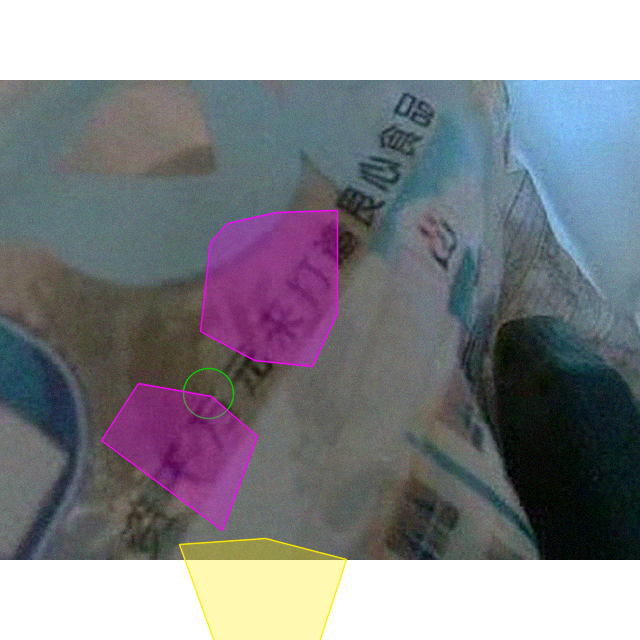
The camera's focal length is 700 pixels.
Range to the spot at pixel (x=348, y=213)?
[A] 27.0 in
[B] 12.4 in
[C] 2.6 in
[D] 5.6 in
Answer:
C
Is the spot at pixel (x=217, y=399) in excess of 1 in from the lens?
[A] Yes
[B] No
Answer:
A
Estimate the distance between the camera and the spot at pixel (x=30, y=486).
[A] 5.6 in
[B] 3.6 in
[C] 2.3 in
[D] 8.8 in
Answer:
C
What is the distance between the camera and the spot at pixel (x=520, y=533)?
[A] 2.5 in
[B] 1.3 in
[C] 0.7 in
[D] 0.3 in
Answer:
A
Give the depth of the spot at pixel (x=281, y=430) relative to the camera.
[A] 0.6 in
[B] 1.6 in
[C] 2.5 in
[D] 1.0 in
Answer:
C
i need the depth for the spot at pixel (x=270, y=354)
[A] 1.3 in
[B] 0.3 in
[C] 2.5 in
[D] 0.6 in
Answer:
C
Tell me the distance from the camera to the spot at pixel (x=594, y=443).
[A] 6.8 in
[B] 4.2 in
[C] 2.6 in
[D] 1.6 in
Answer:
C
